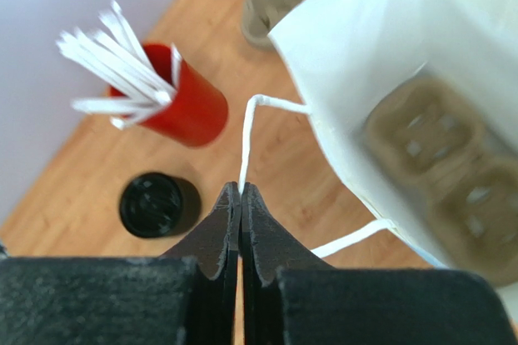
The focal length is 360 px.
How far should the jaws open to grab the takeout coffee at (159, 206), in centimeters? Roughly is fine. 11 centimeters.
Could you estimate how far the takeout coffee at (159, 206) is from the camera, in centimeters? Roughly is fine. 48 centimeters.
